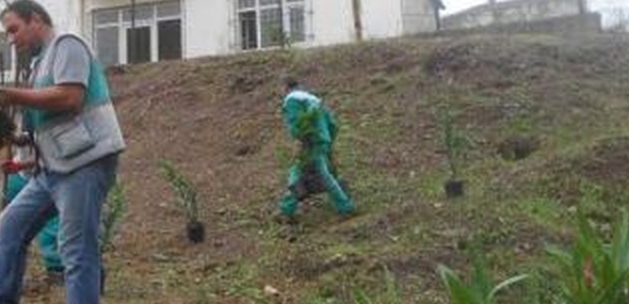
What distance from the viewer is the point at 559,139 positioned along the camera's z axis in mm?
10961

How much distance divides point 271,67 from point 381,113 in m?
3.29

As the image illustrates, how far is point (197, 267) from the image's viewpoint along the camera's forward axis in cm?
804

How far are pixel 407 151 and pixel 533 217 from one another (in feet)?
9.32

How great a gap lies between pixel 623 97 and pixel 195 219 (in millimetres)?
6108

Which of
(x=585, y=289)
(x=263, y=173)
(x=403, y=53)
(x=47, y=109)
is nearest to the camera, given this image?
(x=585, y=289)

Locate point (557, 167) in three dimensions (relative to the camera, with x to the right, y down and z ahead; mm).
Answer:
(2431, 149, 9796)

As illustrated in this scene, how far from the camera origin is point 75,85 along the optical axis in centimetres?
397

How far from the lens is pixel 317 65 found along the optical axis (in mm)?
15063

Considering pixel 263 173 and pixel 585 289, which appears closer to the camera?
pixel 585 289

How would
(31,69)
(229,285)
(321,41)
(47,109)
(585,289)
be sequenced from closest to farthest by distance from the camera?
(585,289) < (47,109) < (31,69) < (229,285) < (321,41)

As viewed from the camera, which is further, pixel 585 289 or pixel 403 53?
pixel 403 53

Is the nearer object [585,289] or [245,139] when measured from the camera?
[585,289]

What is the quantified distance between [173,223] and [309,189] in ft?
5.11

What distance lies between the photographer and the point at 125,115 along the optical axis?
14.9 metres

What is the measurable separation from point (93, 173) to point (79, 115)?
0.26 metres

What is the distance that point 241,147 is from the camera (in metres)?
12.3

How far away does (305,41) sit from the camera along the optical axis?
21.1 metres

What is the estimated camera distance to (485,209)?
882 centimetres

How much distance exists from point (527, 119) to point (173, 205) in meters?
4.38

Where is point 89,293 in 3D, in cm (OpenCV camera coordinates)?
(-94, 59, 391)

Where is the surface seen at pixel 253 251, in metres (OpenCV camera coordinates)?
(-0.55, 0.89, 8.54)

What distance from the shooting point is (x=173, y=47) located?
73.5 ft
